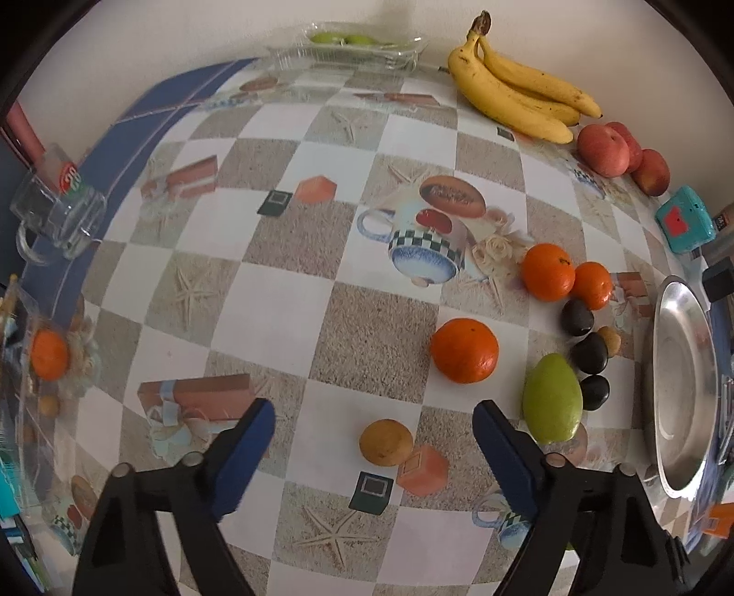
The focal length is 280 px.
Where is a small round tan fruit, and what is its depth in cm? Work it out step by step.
Location: (385, 443)
Endpoints: (358, 442), (414, 442)
Span in the image = 414 - 358 = 56 px
Actual span ≈ 2.7 cm
Distance from the camera = focal length · actual span / span in the image = 280 · 2.7 / 56 = 13.5 cm
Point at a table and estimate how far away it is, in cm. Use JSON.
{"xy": [275, 293], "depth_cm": 16.6}
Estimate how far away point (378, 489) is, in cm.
13.8
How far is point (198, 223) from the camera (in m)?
0.177
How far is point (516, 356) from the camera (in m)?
0.165
